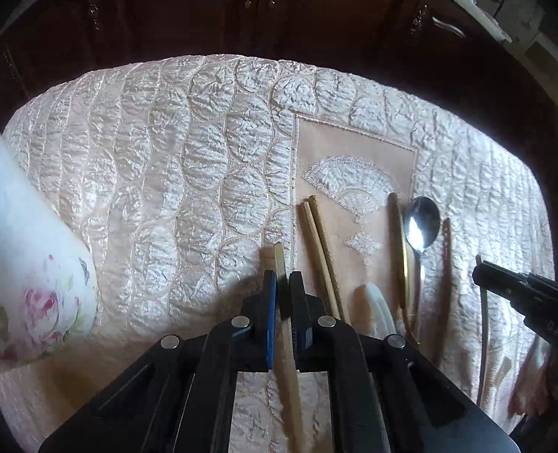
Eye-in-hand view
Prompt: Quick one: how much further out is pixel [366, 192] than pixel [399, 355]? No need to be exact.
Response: ~9 centimetres

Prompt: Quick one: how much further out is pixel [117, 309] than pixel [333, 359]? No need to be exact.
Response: ~4 centimetres

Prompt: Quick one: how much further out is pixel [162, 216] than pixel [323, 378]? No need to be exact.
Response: ~2 centimetres

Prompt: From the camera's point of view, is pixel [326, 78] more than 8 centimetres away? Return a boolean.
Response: True

